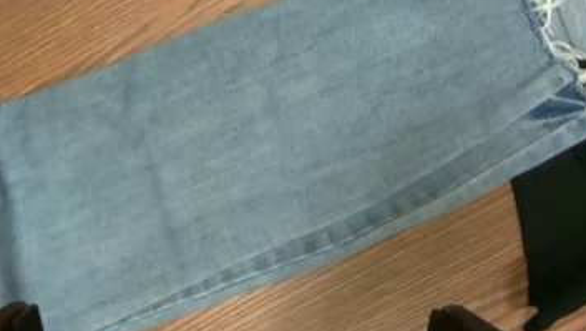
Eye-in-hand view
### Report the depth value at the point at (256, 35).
Approx. 38.7 cm.

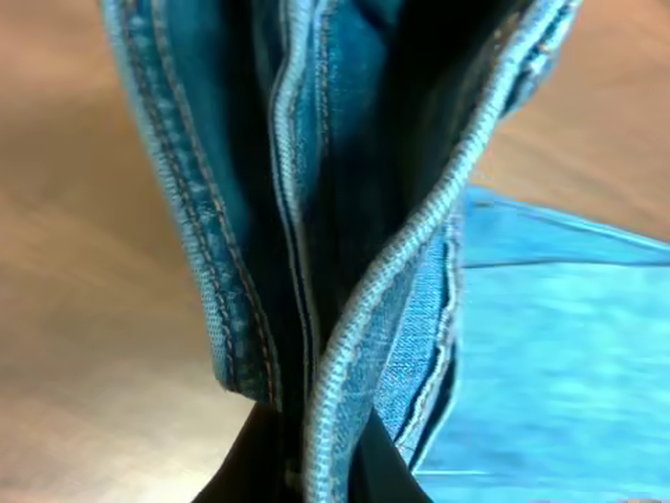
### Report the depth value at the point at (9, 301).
Approx. 28.1 cm.

